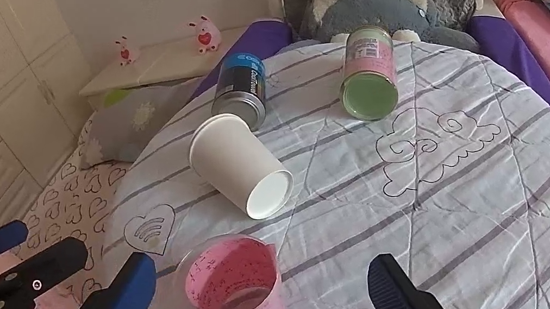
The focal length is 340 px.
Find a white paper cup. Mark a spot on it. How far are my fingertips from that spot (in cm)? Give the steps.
Where the fingertips would meet: at (262, 264), depth ≈ 12.9 cm
White paper cup: at (225, 153), depth ≈ 30.0 cm
Forward = object depth - fingertip depth = 30.0 - 12.9 = 17.1 cm
Right of the fingertips ≈ -3.2 cm
Down from the fingertips ≈ -5.3 cm
Straight-line distance = √(forward² + right² + down²) = √(17.1² + (-3.2)² + (-5.3)²) = 18.2 cm
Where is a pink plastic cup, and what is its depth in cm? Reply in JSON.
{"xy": [234, 278], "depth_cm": 22.1}
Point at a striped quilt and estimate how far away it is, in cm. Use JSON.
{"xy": [473, 183], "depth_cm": 25.9}
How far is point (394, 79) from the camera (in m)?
0.334
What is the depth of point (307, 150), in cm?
35.6
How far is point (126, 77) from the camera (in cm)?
142.5
